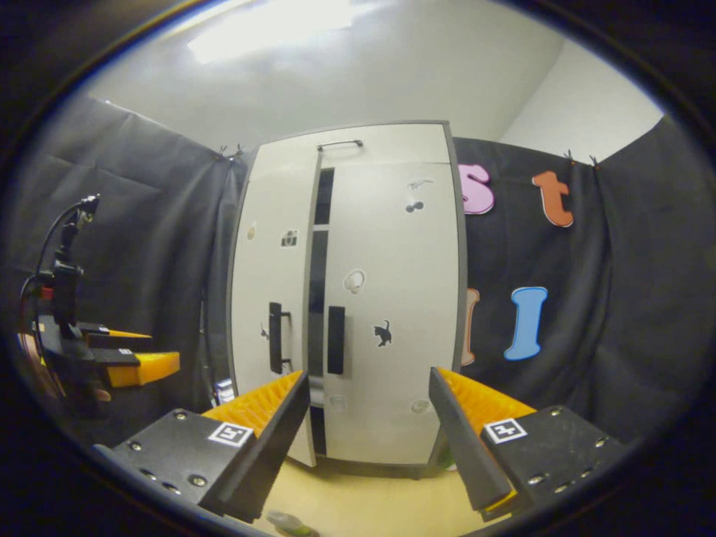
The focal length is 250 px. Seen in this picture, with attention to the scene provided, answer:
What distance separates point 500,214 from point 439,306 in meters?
0.561

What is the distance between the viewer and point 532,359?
635 millimetres

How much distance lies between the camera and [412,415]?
1.213 feet

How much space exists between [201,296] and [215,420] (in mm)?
1118

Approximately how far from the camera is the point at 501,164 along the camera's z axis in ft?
2.393

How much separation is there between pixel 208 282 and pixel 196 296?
9.9 centimetres

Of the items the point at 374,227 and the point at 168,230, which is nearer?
the point at 374,227

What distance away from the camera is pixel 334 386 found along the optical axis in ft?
1.354

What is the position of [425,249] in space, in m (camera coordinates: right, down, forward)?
(0.122, -0.039, 0.417)

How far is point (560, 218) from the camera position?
651 millimetres

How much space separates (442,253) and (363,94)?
1914 mm

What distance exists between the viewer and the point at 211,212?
98.4cm

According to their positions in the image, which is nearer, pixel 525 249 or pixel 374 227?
pixel 374 227

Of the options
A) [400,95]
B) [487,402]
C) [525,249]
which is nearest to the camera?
[487,402]

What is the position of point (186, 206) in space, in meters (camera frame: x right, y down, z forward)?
(-0.783, -0.322, 0.849)

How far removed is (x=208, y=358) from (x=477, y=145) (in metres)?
1.606

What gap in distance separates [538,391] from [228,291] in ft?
3.695

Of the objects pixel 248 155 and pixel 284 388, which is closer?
pixel 284 388

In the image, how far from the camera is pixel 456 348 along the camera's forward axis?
0.375 meters

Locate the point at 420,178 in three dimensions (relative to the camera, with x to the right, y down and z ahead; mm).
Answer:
(125, -209, 444)

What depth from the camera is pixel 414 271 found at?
41.5 centimetres

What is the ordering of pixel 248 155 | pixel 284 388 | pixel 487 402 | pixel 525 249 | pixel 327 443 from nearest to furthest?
1. pixel 487 402
2. pixel 284 388
3. pixel 327 443
4. pixel 525 249
5. pixel 248 155

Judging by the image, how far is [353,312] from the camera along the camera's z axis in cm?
42.8
